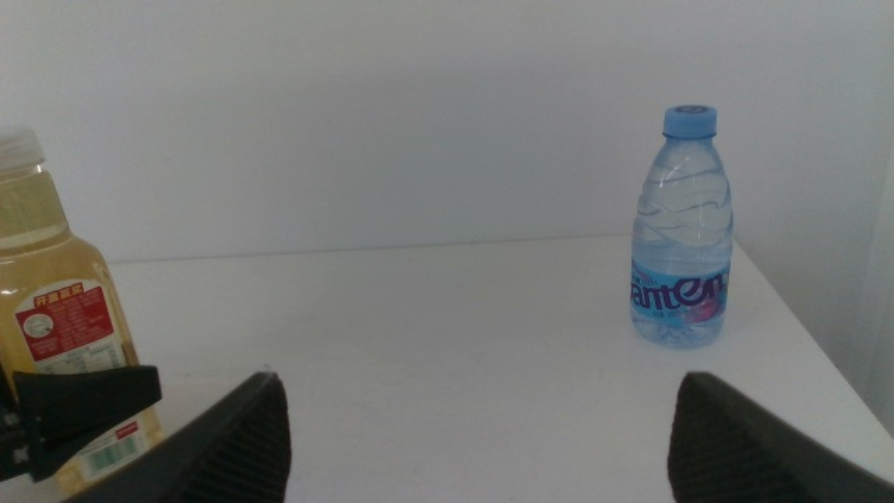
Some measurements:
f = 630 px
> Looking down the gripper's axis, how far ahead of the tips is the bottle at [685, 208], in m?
About 0.30 m, forward only.
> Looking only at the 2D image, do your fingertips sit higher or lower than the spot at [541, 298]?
In the 2D image, the fingertips appear lower than the spot at [541, 298].
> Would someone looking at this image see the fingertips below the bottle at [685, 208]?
Yes.
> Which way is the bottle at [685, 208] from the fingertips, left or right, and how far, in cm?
My estimate is 15 cm right.
